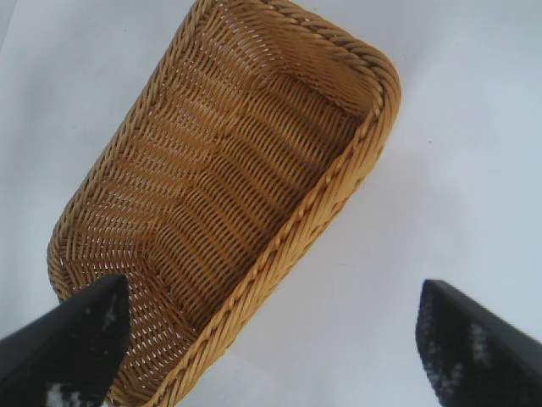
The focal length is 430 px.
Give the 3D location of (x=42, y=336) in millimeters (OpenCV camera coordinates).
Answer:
(-44, 27, 84)

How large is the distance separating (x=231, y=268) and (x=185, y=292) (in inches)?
2.02

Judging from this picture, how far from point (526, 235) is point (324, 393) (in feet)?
0.543

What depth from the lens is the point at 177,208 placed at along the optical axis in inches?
15.62

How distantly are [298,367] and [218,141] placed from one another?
0.639ft

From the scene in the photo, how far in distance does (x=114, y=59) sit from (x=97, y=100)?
4.8 cm

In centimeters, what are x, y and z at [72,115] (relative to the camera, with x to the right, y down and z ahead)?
(-22.7, -8.8, 49.4)

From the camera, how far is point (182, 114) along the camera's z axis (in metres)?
0.351

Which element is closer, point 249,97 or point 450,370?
point 450,370

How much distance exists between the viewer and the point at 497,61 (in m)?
0.282

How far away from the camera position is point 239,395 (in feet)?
1.111

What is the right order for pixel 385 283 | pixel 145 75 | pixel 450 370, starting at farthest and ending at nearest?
pixel 145 75
pixel 385 283
pixel 450 370

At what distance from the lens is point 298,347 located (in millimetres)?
319

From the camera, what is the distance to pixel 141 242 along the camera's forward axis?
1.320 feet

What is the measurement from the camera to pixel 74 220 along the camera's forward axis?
0.344 meters

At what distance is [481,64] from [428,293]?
226 mm

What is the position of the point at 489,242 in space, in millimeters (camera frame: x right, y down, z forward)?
(130, 29, 264)

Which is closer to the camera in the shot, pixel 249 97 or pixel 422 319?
pixel 422 319

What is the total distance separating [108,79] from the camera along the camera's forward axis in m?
0.475

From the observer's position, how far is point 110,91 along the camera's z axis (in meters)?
0.470

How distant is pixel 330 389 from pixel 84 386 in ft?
0.781

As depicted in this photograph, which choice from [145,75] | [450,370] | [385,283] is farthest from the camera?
[145,75]

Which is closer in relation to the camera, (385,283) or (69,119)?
(385,283)
